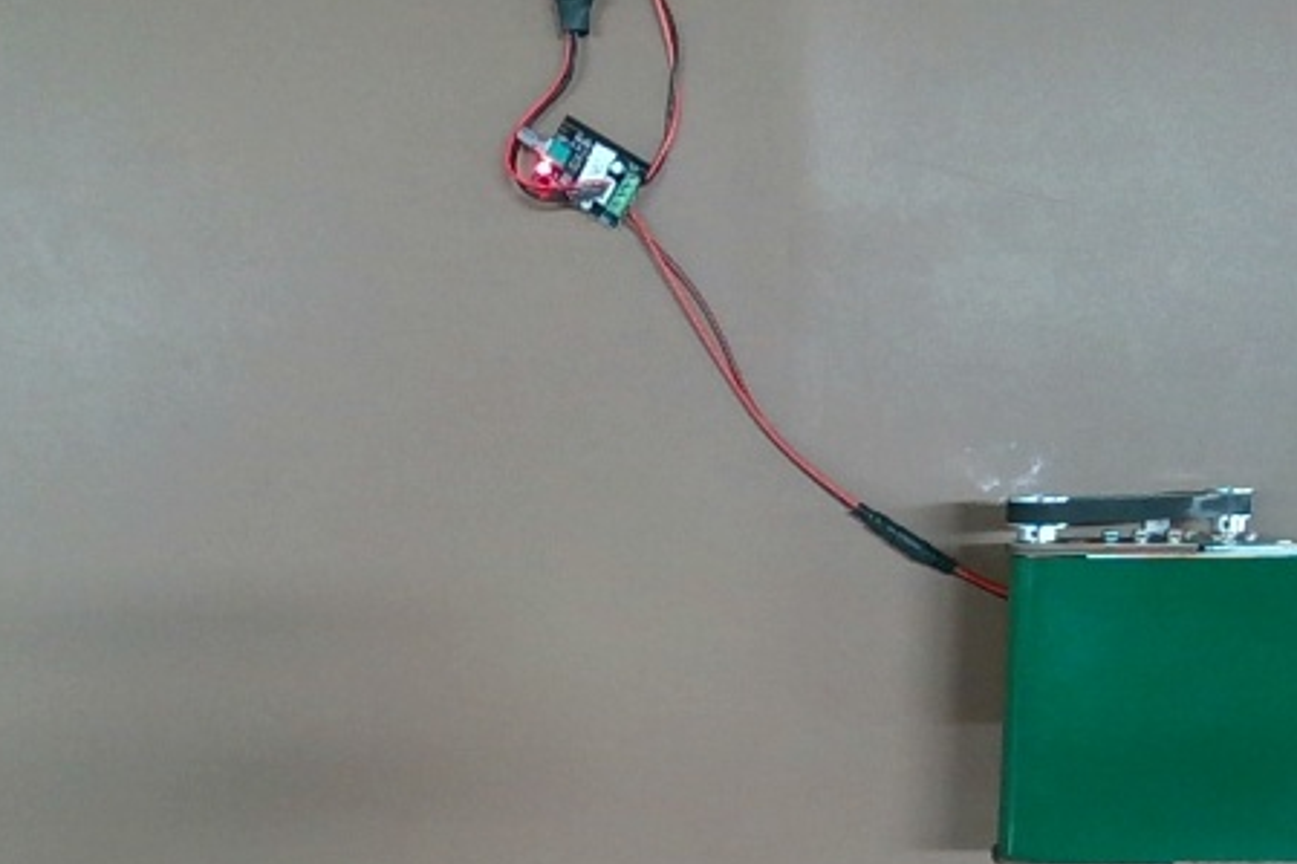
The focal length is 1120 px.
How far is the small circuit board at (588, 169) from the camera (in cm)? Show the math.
Actual size ≈ 5.0 cm
Edges: (548, 145), (634, 198)
Apparent size = √((634 - 548)² + (198 - 145)²) = 101 px
Distance = focal length × actual size / apparent size = 1120 × 5.0 / 101 = 55.4 cm
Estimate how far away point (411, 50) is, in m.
0.56
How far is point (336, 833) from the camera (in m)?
0.63
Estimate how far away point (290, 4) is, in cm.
55.5
